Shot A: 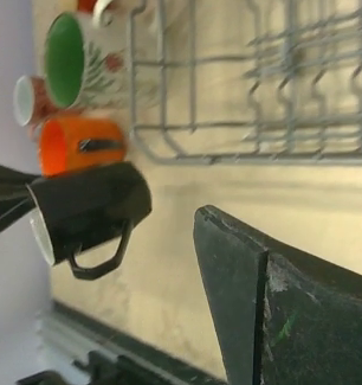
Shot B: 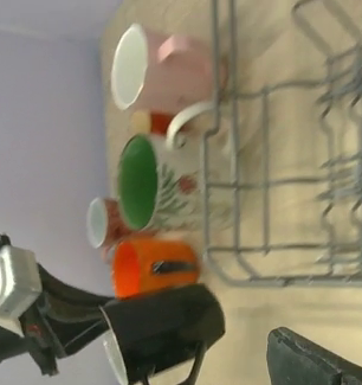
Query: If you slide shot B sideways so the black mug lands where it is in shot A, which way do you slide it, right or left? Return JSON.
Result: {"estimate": "left"}
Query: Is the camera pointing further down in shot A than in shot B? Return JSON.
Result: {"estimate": "yes"}
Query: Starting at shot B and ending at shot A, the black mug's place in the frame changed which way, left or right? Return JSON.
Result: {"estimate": "left"}
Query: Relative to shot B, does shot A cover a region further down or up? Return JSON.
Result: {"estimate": "down"}
